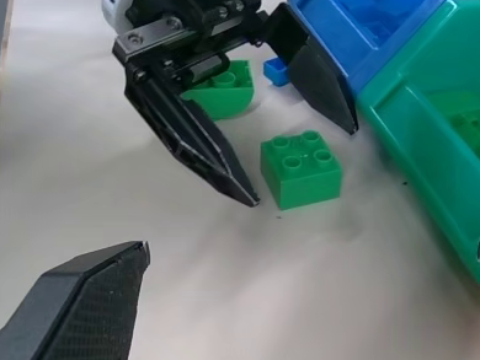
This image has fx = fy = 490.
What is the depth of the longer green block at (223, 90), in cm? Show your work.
True size ~ 2.3 cm
Edge pixels: (215, 78), (239, 114)
Size in pixels = sqrt((239 - 215)**2 + (114 - 78)**2) = 43 px
Distance from the camera = focal length * true size / size in pixels = 490 * 2.3 / 43 = 26.2 cm
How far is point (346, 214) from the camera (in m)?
0.236
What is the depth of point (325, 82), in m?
0.252
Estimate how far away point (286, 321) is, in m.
0.194
